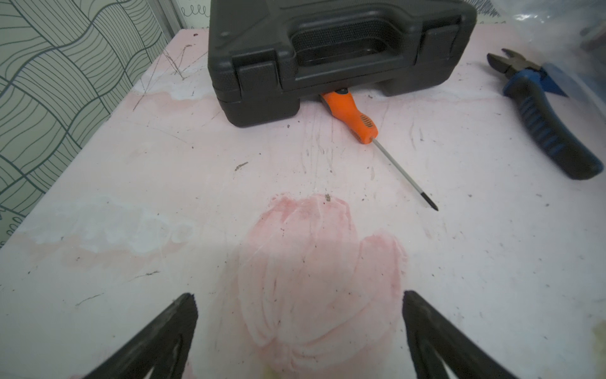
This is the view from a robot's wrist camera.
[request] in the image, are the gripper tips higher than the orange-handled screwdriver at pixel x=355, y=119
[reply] No.
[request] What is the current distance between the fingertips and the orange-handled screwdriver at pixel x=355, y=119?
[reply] 150 mm.
